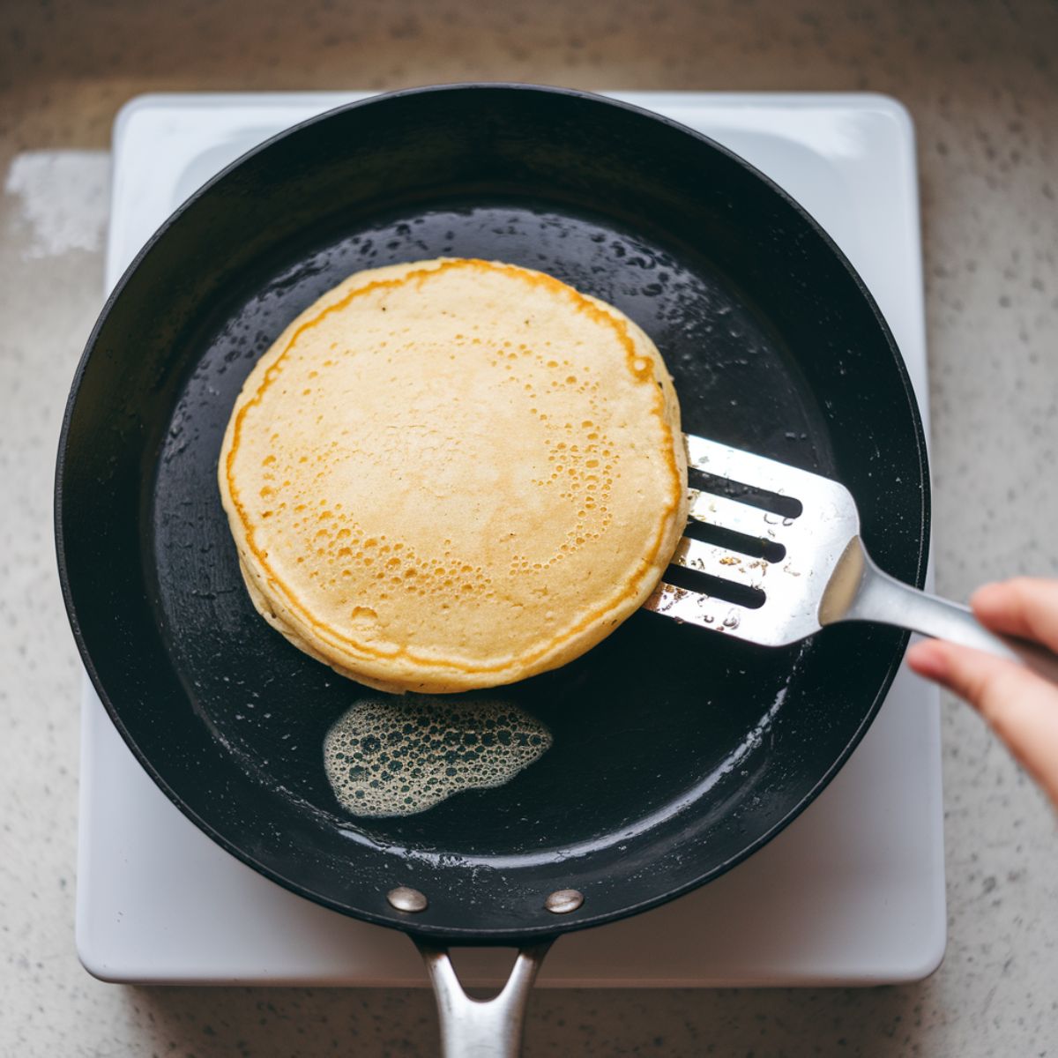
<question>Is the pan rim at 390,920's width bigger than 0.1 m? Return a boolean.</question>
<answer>true</answer>
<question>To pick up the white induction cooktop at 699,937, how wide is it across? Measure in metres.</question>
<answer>0.308 m</answer>
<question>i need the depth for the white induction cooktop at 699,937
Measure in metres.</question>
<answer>0.503 m</answer>
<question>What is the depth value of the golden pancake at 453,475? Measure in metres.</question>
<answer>0.487 m</answer>
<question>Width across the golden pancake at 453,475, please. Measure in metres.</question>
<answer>0.143 m</answer>
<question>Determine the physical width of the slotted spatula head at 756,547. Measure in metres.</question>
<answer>0.055 m</answer>
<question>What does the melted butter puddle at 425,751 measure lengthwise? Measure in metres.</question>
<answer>0.073 m</answer>
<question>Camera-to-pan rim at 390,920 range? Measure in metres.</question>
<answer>0.453 m</answer>
